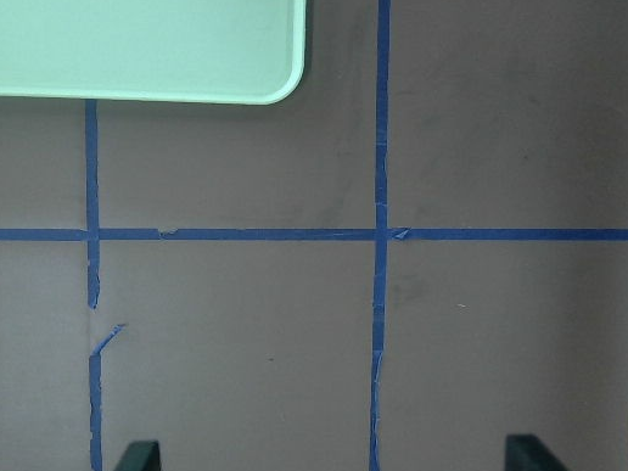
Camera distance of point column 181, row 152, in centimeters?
46.9

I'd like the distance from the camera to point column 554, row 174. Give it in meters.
0.495

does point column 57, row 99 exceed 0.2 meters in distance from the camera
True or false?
true

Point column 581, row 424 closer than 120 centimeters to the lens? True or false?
true

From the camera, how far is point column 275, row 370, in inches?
19.1

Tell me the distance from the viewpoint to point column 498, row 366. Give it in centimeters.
50.0

